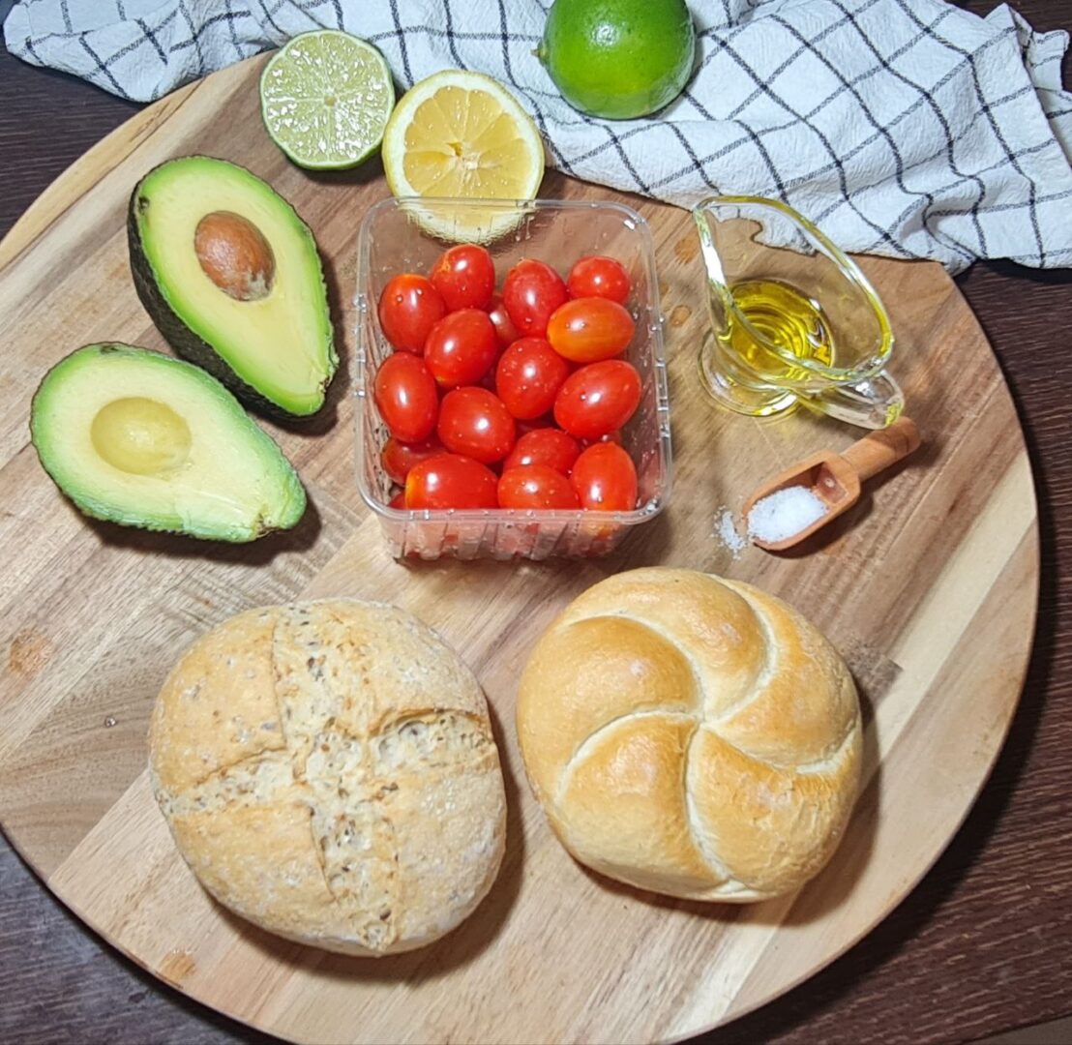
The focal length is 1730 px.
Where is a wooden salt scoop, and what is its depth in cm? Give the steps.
Pixel: (836, 477)
Edge pixels: (748, 533), (915, 428)
Apparent size = sqrt((915 - 748)^2 + (533 - 428)^2) = 197 px
Real size: about 6.8 cm
Distance = focal length * real size / apparent size = 1730 * 6.8 / 197 = 59.7 cm
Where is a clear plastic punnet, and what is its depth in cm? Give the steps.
Pixel: (513, 244)
Edge pixels: (496, 201), (532, 558)
Apparent size = sqrt((532 - 496)^2 + (558 - 201)^2) = 359 px
Real size: about 12.3 cm
Distance = focal length * real size / apparent size = 1730 * 12.3 / 359 = 59.3 cm
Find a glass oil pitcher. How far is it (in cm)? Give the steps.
Pixel: (789, 318)
Edge pixels: (707, 200), (873, 428)
Apparent size = sqrt((873 - 707)^2 + (428 - 200)^2) = 282 px
Real size: about 10.0 cm
Distance = focal length * real size / apparent size = 1730 * 10.0 / 282 = 61.3 cm
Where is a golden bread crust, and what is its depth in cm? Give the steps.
Pixel: (691, 735)
Edge pixels: (546, 633), (839, 838)
Apparent size = sqrt((839 - 546)^2 + (838 - 633)^2) = 358 px
Real size: about 11.0 cm
Distance = focal length * real size / apparent size = 1730 * 11.0 / 358 = 53.2 cm
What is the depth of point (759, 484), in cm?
61.3
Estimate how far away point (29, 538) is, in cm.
58.1
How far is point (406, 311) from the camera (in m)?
0.58
